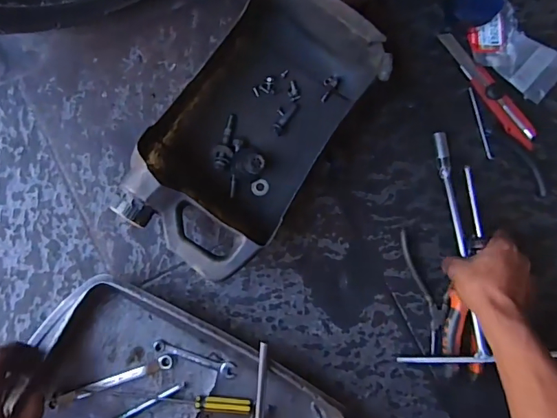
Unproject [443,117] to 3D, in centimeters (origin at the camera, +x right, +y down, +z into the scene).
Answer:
(22.3, -12.7, 61.0)

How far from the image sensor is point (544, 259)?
1.997 ft

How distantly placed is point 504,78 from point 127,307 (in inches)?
22.90

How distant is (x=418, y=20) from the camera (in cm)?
59.9

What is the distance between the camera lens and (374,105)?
1.930 ft

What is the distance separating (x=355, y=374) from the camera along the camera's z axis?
566 millimetres

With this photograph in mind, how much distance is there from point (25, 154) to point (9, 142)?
0.025 m

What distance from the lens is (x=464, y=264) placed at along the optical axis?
523 mm

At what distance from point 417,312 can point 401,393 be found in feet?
0.323

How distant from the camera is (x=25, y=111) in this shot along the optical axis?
0.535m

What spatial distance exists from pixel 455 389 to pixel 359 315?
0.153 m

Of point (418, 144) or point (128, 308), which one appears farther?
point (418, 144)

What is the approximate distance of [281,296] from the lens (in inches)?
22.03

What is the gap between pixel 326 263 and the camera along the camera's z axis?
22.51 inches

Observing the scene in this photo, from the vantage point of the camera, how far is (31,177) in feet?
1.737

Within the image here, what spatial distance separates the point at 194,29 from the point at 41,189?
27.8 cm

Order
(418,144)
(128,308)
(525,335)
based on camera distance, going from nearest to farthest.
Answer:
(525,335), (128,308), (418,144)

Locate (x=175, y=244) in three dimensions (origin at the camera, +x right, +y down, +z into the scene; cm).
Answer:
(-11.1, 3.6, 47.7)

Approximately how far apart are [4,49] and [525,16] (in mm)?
710

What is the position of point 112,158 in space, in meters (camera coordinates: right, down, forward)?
(-0.207, -0.065, 0.544)

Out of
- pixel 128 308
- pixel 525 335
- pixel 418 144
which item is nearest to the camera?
pixel 525 335

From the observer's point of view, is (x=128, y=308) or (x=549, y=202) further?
(x=549, y=202)

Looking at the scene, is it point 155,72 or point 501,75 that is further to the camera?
point 501,75
